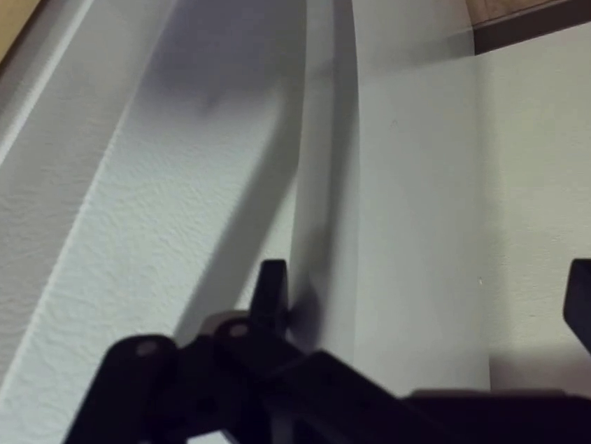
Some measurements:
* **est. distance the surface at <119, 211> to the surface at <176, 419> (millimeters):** 88
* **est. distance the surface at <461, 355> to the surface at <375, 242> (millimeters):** 334
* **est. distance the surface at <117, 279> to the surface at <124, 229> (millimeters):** 18
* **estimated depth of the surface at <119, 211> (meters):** 0.180
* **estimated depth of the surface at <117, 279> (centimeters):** 17.4
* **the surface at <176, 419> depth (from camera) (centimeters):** 11.3
